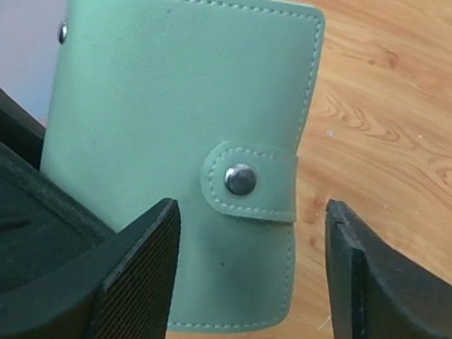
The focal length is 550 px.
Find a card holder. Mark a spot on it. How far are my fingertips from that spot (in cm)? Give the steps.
Where the fingertips would meet: at (252, 215), depth ≈ 14.9 cm
Card holder: at (187, 65), depth ≈ 15.1 cm
Ahead = object depth - fingertip depth = 15.1 - 14.9 = 0.2 cm
Right of the fingertips ≈ -1.8 cm
Down from the fingertips ≈ -4.1 cm
Distance = sqrt(ahead^2 + right^2 + down^2) = sqrt(0.2^2 + (-1.8)^2 + (-4.1)^2) = 4.5 cm
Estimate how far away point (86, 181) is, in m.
0.154
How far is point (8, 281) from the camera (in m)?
0.153
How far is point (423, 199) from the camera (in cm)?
46.1
